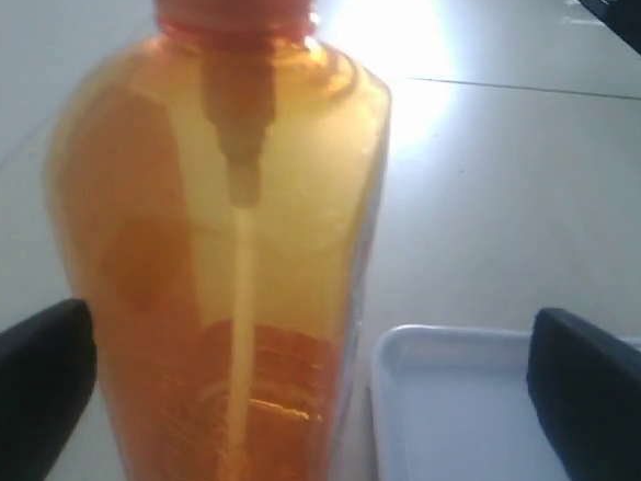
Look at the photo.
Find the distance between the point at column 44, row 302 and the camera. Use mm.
348
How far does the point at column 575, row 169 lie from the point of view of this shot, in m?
0.491
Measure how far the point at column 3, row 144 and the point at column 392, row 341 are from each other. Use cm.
37.3
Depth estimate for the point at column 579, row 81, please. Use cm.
64.7
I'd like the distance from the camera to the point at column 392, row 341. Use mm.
322
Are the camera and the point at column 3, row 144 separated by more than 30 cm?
yes
